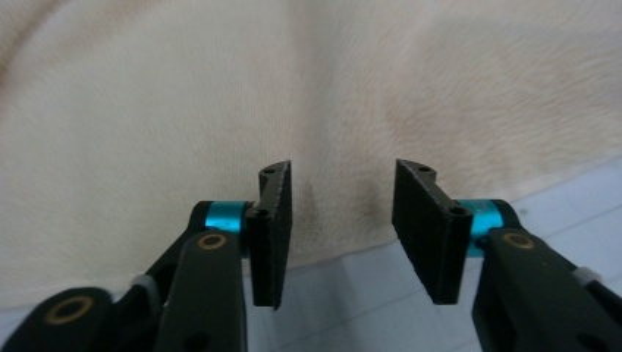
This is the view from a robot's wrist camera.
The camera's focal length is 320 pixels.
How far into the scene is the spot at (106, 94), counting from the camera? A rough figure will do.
The camera is 15 centimeters from the spot at (106, 94).
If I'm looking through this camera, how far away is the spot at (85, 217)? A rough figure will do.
Approximately 13 centimeters.
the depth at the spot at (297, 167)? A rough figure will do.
The camera is 13 centimeters from the spot at (297, 167).
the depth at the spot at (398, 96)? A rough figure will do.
Around 14 centimeters.
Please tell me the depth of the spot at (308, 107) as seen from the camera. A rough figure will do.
Around 14 centimeters.
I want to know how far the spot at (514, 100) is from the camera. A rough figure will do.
Roughly 14 centimeters.
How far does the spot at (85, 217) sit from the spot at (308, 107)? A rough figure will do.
10 centimeters
